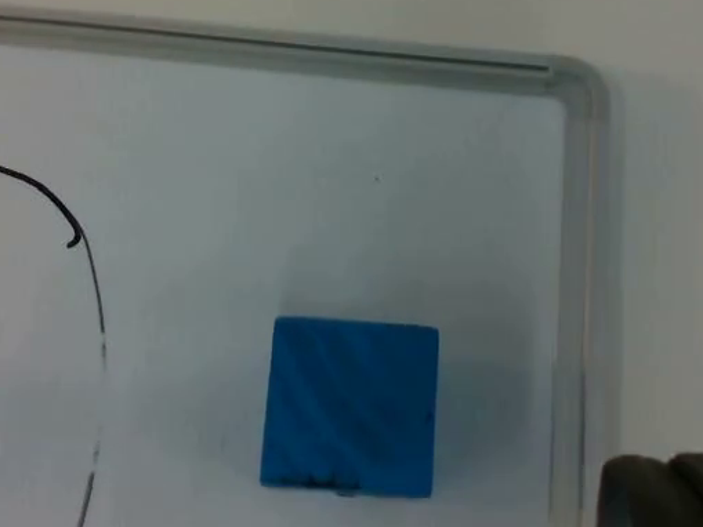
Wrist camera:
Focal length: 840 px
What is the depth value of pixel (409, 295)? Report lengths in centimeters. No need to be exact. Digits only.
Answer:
30
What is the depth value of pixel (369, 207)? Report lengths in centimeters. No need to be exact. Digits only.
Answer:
31
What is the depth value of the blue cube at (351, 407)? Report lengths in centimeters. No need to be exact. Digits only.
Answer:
24
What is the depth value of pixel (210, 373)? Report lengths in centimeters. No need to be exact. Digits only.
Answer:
29
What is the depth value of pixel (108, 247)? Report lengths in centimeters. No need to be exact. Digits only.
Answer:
31
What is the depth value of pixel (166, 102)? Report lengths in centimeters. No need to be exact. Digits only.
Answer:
32
